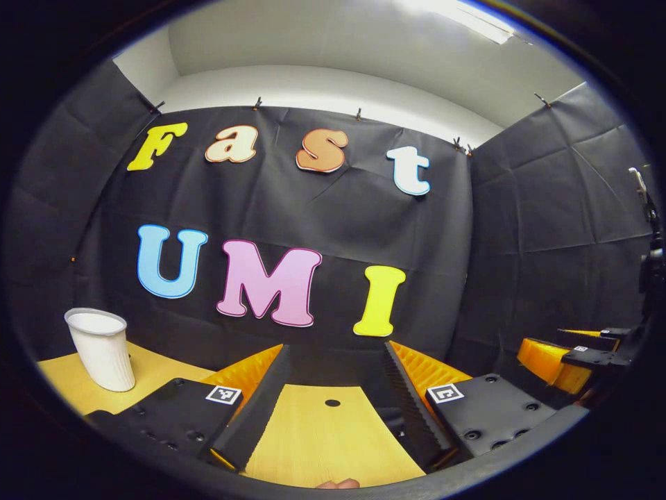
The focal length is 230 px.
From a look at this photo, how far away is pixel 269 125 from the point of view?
2.370 ft

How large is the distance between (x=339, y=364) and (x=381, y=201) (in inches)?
27.35

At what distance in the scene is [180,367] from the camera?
550 millimetres

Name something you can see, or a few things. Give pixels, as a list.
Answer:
- white bin [100, 349]

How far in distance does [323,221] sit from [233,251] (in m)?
0.318

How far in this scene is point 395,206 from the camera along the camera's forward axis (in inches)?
31.06

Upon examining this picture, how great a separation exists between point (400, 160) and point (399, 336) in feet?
2.606

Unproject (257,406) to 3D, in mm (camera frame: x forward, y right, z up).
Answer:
(68, -33, -76)

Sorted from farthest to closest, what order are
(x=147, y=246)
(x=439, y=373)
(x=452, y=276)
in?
(x=452, y=276) > (x=147, y=246) > (x=439, y=373)

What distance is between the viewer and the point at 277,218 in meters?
0.701

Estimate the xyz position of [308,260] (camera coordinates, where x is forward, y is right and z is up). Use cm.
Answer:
(70.9, -7.9, -3.7)

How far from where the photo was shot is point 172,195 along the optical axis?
0.639 meters

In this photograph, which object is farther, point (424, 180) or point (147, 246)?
point (424, 180)

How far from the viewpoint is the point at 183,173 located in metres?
0.651

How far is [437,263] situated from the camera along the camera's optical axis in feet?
2.684

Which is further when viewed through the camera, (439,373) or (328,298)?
(328,298)

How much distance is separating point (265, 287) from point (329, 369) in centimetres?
41.6

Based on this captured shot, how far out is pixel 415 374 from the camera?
91 mm
